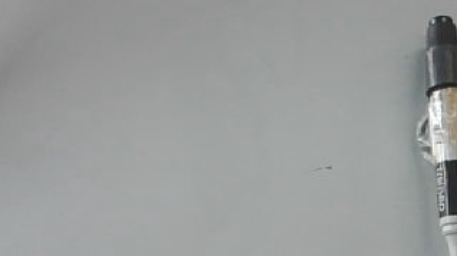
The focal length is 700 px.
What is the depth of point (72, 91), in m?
0.389
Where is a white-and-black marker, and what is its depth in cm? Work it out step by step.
Position in the image: (446, 131)
Opposite edges: (445, 16), (445, 236)
Size in the image = 236 - 16 = 220 px
Physical size ≈ 11.3 cm
Distance = focal length * physical size / size in the image = 700 * 11.3 / 220 = 36.0 cm
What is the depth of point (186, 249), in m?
0.372
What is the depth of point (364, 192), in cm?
37.3
